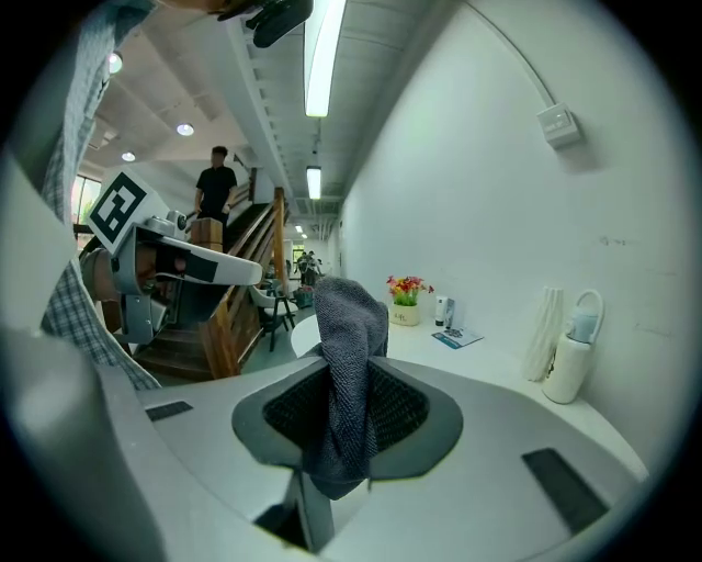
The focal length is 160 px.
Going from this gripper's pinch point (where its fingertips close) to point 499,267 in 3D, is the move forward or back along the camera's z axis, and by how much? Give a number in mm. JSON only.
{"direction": "forward", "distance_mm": 299}

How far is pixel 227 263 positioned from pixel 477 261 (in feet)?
2.155

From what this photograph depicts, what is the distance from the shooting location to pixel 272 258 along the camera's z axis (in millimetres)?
2864

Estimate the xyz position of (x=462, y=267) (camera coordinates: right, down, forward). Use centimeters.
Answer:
(42.2, -4.3, 56.3)

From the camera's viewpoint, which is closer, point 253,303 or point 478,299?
point 478,299

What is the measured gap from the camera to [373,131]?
4.503 ft

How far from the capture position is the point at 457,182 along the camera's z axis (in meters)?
0.531

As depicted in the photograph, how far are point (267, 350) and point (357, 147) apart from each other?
2903 mm

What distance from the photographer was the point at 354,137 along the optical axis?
1.786m

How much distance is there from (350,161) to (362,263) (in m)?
1.779

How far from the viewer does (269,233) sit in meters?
2.362

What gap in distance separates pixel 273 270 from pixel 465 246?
300.7cm

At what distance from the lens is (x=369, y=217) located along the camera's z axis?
67.35 inches

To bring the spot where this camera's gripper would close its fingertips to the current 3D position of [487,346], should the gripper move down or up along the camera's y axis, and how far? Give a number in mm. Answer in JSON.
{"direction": "down", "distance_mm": 156}

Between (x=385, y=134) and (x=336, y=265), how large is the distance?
10.372 feet

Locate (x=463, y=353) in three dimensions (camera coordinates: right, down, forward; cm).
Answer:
(31.6, 21.3, 39.3)

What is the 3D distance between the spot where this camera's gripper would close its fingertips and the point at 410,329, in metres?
0.550

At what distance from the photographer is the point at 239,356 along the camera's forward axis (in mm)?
1353

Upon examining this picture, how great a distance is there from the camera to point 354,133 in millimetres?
1697

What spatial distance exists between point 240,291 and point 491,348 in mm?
1738

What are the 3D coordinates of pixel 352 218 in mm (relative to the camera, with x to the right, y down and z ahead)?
(23, -951, 2563)

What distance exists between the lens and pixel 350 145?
195.4 cm

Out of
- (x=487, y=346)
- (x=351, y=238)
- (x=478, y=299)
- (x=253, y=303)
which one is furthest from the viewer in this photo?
(x=351, y=238)

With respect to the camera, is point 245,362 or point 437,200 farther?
point 245,362

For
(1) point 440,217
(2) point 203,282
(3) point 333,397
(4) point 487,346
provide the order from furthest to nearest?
1. (1) point 440,217
2. (4) point 487,346
3. (2) point 203,282
4. (3) point 333,397

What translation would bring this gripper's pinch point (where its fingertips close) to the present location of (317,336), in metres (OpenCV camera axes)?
(-0.110, 0.148, 0.447)

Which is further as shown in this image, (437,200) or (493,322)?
(437,200)
